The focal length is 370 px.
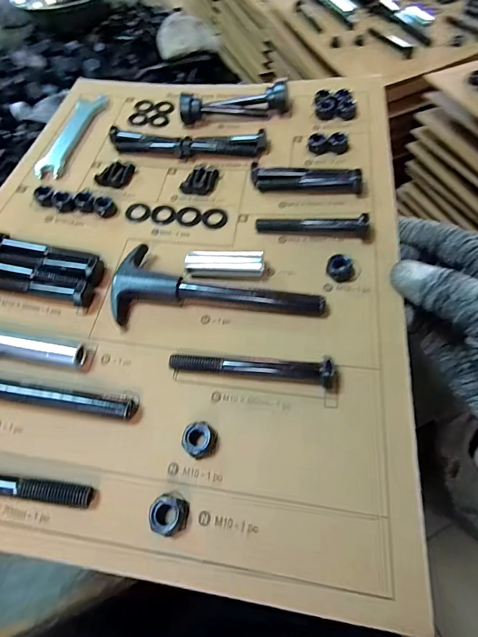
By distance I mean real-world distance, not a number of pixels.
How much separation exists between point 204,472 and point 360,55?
1.839 feet

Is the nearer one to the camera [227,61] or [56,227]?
[56,227]

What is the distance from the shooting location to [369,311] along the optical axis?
223 mm

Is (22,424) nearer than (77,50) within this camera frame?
Yes

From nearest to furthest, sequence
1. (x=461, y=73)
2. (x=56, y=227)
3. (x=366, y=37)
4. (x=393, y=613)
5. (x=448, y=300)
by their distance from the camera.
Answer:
(x=393, y=613) → (x=448, y=300) → (x=56, y=227) → (x=461, y=73) → (x=366, y=37)

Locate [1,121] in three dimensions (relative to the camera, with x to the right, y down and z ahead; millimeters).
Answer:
(-447, -373, 663)

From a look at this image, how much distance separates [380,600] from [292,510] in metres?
0.046

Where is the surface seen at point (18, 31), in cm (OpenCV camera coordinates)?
(-68.6, -89.8, 106.3)

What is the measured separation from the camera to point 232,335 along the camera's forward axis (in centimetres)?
23.0

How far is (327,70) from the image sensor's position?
1.649 feet

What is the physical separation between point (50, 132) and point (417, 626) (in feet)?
1.325

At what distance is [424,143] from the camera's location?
0.442 meters

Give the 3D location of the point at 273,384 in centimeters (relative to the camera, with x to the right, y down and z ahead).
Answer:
(1.9, 3.5, 21.6)

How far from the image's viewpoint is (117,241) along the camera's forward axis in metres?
0.267

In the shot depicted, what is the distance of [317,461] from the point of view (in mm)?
195

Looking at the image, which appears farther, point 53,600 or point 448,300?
point 53,600

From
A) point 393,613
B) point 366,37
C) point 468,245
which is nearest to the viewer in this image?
point 393,613

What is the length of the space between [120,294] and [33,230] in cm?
9.8

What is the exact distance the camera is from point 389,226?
23.8 centimetres

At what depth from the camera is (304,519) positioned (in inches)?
7.37

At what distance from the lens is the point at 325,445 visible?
0.197m

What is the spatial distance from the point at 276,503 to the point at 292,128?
27.4cm

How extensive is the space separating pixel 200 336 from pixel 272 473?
0.278ft
